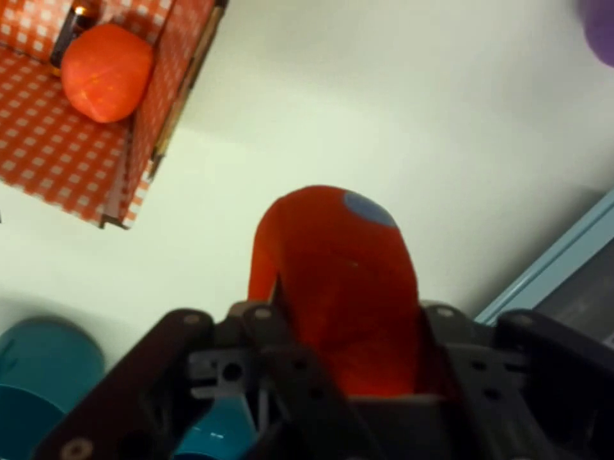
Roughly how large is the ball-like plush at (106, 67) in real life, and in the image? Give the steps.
Actual size ≈ 5.1 cm
Opposite edges: (83, 112), (127, 31)
Apparent size = sqrt((127 - 83)^2 + (112 - 31)^2) = 92 px
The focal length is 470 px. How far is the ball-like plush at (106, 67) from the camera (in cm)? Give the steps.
Distance from the camera = focal length * actual size / apparent size = 470 * 5.1 / 92 = 26.1 cm
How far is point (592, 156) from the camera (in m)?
0.303
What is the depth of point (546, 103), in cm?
28.8
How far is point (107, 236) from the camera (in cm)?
38.0
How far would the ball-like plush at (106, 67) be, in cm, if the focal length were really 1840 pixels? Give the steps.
Distance from the camera = focal length * actual size / apparent size = 1840 * 5.1 / 92 = 102.0 cm
